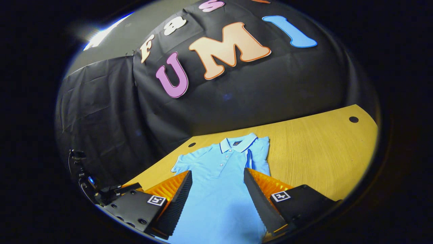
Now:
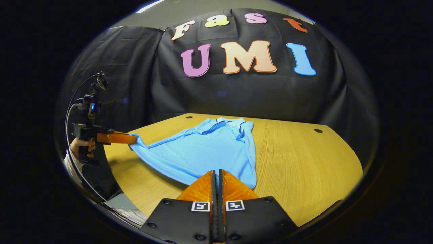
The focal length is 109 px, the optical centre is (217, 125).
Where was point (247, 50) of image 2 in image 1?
[221, 41]
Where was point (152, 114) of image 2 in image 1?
[158, 147]
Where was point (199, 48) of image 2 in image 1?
[168, 61]
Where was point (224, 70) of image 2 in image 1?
[206, 76]
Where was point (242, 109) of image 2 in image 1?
[249, 117]
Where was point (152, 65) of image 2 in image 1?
[137, 96]
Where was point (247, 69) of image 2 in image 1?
[233, 64]
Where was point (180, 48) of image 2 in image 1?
[153, 69]
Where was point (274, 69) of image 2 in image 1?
[268, 51]
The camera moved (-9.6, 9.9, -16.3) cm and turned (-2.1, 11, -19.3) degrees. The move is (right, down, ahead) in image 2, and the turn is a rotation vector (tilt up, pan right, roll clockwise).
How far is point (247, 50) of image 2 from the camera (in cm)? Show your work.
Match in image 1: (221, 41)
Lens distortion: too large to triangulate
Depth ≈ 54.0 cm
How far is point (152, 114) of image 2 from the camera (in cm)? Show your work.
Match in image 1: (158, 147)
Lens distortion: too large to triangulate
Depth ≈ 98.3 cm
